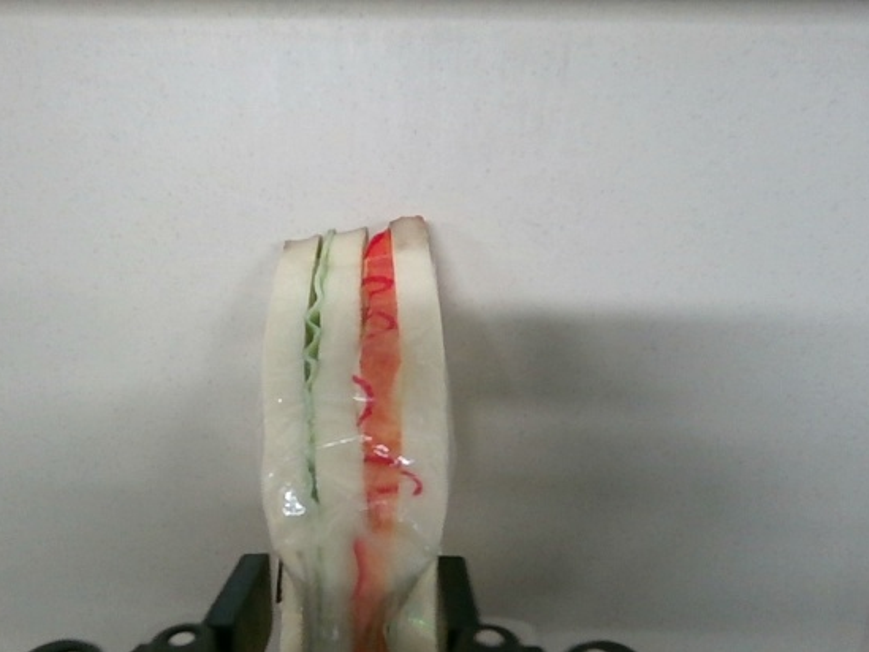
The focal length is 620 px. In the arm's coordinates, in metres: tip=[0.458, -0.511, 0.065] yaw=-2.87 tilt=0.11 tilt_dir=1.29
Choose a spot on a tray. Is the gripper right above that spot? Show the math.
Tray: pixel (656, 185)
Going straight down, the gripper lands at: (356, 584)
Gap right in the picture: about 0.088 m
Gap up in the picture: about 0.103 m
Picture right, in the arm's axes = (cos(yaw), sin(yaw)) = (cos(-2.87), sin(-2.87)) = (-0.963, -0.268)
Picture up, in the arm's axes = (-sin(yaw), cos(yaw)) = (0.268, -0.963)
Move = gap right * picture right + gap up * picture up = 0.088 * (-0.963, -0.268) + 0.103 * (0.268, -0.963) = (-0.057, -0.123) m
Target = tip + move = (0.458, -0.511) + (-0.057, -0.123) = (0.401, -0.634) m
Distance to move = sqrt((-0.057)^2 + (-0.123)^2) = 0.136 m
Lined up (within 0.02 m)? 0.136 >= 0.02, so no
